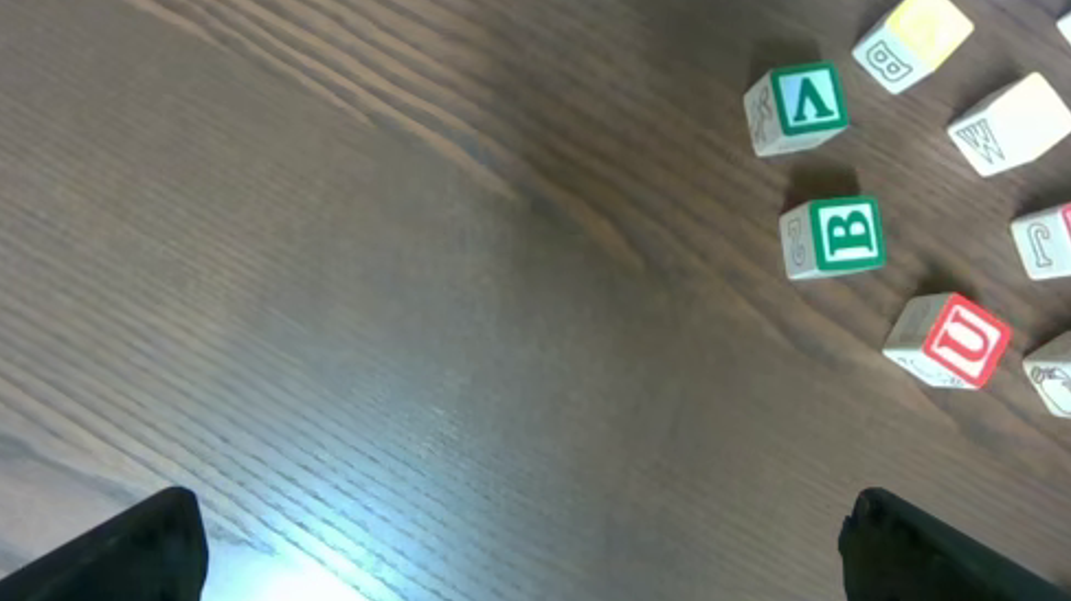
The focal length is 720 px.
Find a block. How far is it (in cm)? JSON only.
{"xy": [920, 33], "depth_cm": 30.6}
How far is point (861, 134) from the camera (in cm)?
33.1
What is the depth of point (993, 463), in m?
0.32
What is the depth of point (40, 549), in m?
0.29
